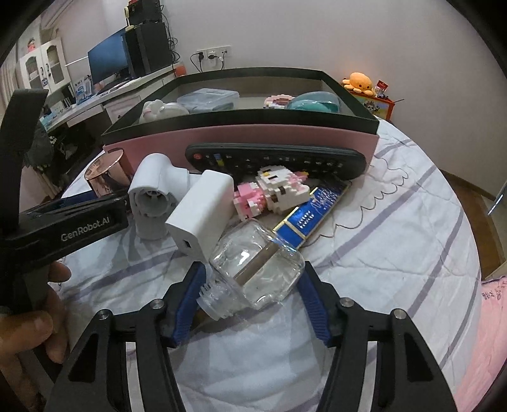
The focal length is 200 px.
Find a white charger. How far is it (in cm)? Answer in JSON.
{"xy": [196, 225], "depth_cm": 10.5}
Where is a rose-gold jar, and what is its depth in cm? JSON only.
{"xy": [110, 173], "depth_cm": 12.9}
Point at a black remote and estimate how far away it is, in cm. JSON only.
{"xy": [238, 160], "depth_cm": 14.6}
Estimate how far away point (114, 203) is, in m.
0.091
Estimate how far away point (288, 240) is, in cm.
11.9
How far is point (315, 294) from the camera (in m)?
0.081
